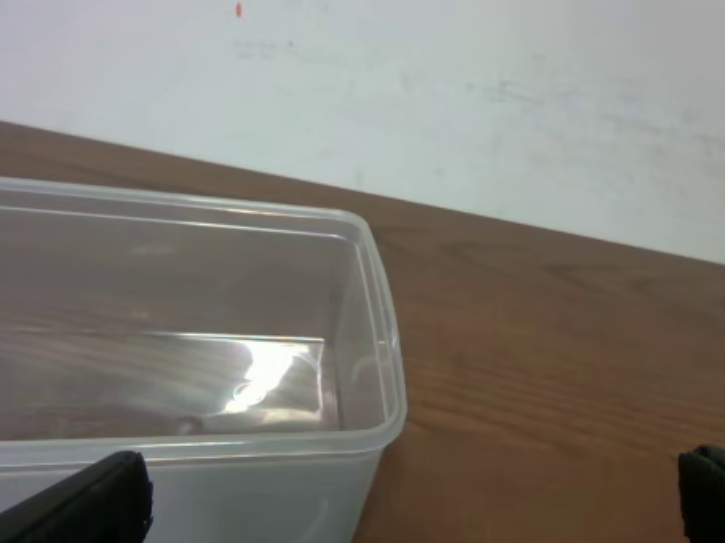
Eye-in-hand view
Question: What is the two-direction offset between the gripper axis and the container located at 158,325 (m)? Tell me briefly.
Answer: Move the gripper 0.183 metres left and 0.102 metres down.

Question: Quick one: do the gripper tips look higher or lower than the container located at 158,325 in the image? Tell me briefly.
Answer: In the image, the gripper tips appear lower than the container located at 158,325.

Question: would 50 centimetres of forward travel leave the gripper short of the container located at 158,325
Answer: No

